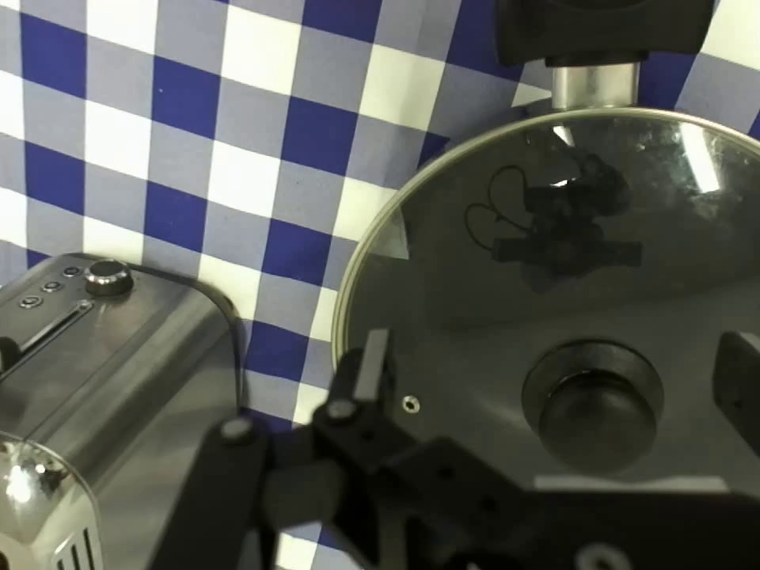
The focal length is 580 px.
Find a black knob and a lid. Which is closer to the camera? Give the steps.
Black knob: pixel (107, 274), depth ≈ 36.1 cm
Lid: pixel (610, 234), depth ≈ 24.5 cm
Compare the depths: 24.5 < 36.1
Closer to the camera: lid
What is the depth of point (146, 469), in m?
0.329
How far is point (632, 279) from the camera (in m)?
0.250
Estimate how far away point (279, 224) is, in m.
0.386
